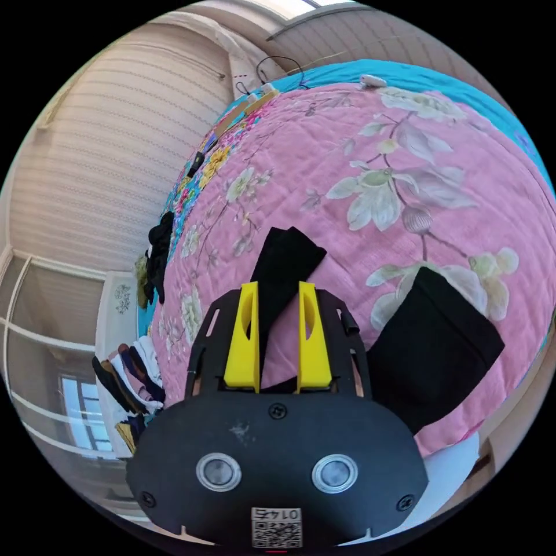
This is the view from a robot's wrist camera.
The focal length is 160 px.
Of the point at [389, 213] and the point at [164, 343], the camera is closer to the point at [389, 213].
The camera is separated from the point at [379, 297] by 128 millimeters.
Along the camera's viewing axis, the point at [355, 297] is 142 millimeters out.
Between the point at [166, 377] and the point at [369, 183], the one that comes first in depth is the point at [369, 183].
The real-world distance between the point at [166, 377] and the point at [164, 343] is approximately 143 millimeters.
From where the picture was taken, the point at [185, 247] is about 467 millimeters away.
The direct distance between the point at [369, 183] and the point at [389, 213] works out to 46 millimeters.
